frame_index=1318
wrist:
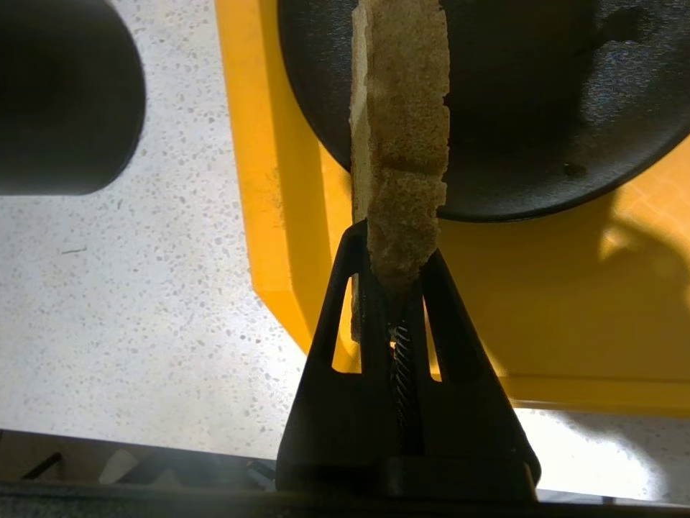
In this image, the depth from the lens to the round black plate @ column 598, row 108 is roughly 19.8 cm.
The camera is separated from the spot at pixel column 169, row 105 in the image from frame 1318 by 28.2 cm.
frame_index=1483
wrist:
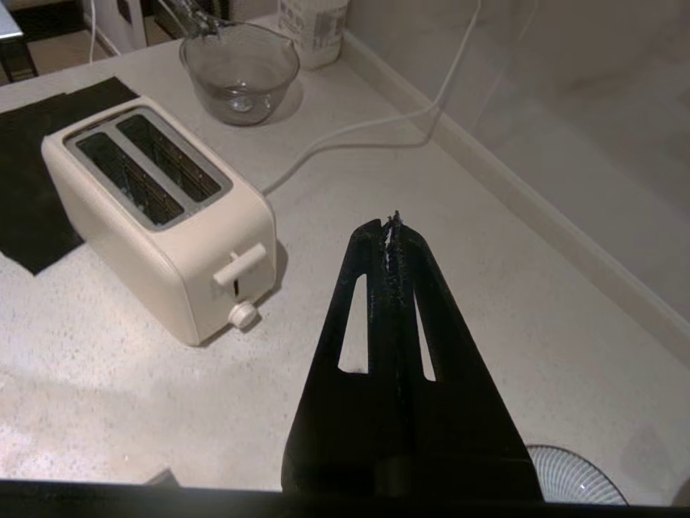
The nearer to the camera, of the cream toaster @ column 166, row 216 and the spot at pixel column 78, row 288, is the cream toaster @ column 166, row 216.
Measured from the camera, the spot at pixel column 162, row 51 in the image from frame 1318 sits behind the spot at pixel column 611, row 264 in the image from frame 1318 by 5.4 cm.
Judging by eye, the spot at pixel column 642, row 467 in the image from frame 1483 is 53.6 cm from the camera.
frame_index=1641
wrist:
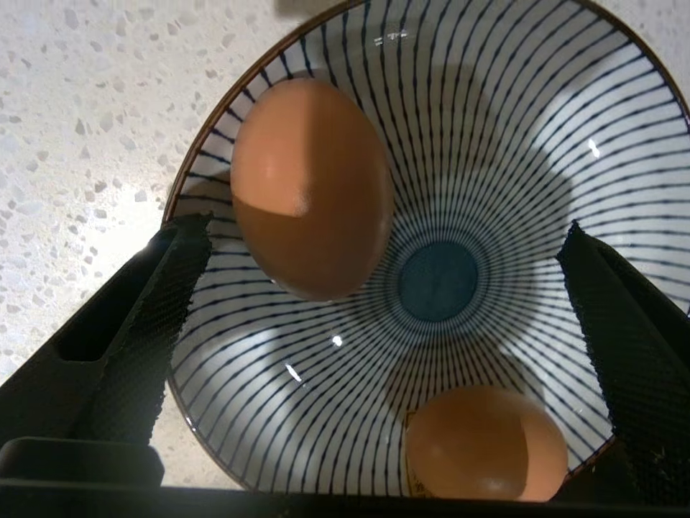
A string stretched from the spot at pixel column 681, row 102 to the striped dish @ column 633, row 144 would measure 1.7 cm.
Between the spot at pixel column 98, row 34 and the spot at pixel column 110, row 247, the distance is 6.1 cm.
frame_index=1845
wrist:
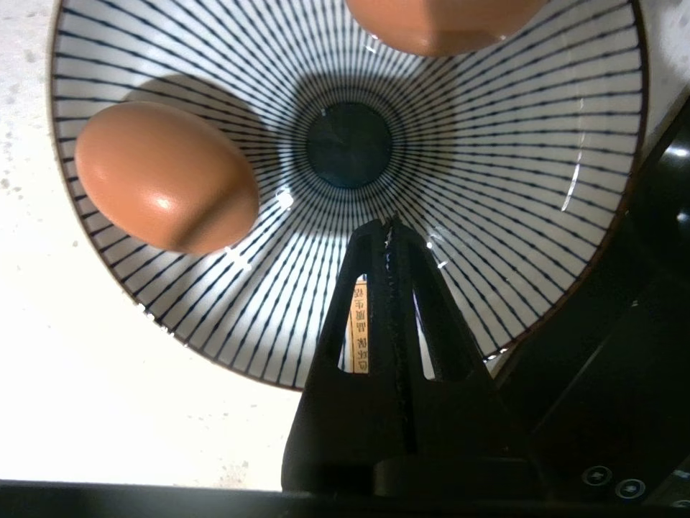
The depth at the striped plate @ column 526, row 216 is 16.2 cm.
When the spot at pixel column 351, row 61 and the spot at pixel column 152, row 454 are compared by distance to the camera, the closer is the spot at pixel column 351, row 61.
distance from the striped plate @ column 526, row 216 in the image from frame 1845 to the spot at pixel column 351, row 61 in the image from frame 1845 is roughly 8.0 cm
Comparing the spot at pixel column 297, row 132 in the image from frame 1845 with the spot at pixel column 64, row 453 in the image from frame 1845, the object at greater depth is the spot at pixel column 64, row 453 in the image from frame 1845.
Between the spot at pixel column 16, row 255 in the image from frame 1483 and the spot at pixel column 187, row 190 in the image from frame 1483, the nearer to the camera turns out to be the spot at pixel column 187, row 190 in the image from frame 1483.
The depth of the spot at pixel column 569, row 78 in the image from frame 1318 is 20.1 cm.
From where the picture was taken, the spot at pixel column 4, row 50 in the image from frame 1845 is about 16.0 cm away.
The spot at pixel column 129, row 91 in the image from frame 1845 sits 15.0 cm from the camera.
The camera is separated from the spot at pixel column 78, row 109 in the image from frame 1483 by 67.0 cm.
